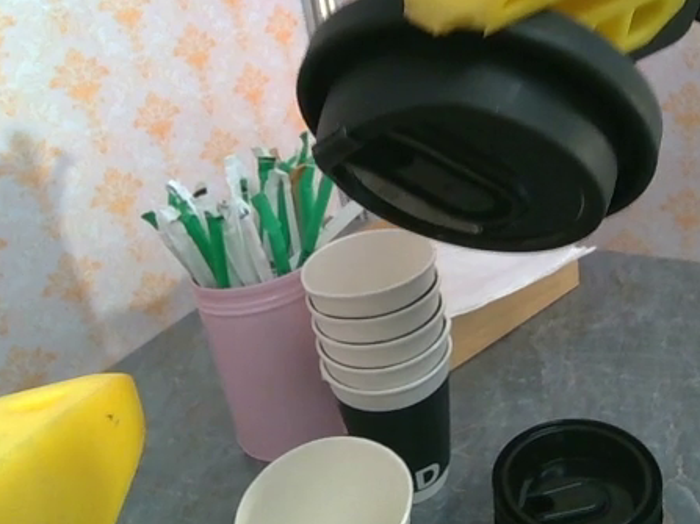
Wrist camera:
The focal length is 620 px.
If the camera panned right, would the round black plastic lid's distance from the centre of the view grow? No.
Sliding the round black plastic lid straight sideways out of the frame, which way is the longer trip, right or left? Left.
